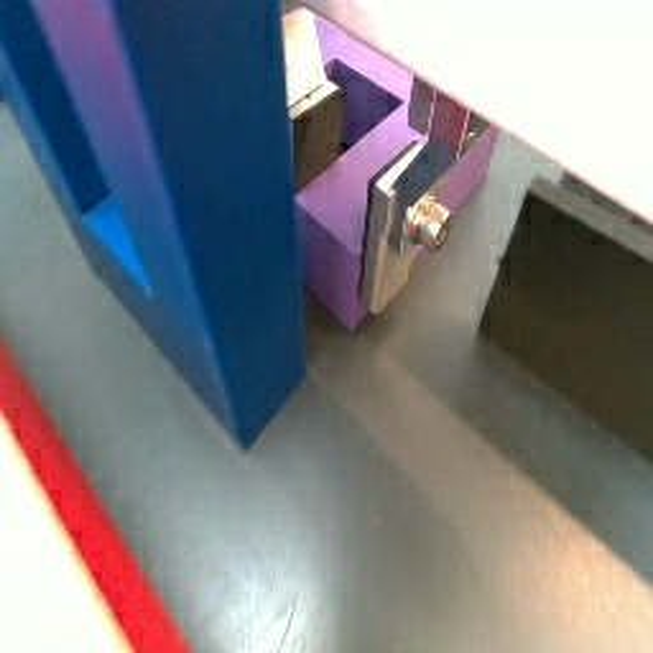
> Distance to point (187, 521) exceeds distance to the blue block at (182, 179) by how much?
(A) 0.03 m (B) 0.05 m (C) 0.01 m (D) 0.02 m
(B) 0.05 m
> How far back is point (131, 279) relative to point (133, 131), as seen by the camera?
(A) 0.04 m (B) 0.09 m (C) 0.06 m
(C) 0.06 m
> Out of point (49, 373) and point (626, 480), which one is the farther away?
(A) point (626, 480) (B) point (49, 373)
(B) point (49, 373)
